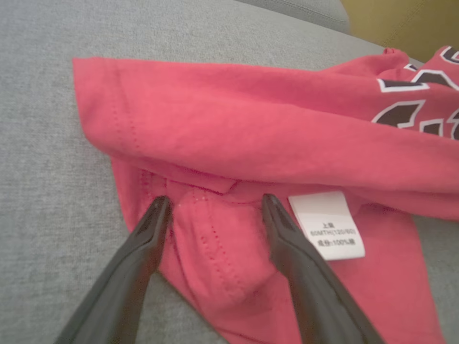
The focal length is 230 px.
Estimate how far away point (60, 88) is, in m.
0.121
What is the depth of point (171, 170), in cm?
9.9
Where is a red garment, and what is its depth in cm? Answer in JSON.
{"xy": [217, 134], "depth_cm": 9.1}
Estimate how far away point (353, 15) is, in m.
0.579
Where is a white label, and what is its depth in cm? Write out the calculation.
Location: (322, 211)
Edge pixels: (314, 194), (341, 258)
Apparent size = √((341 − 314)² + (258 − 194)²) = 69 px
True size ≈ 3.0 cm
Depth = focal length × true size ÷ apparent size = 230 × 3.0 ÷ 69 = 10.0 cm
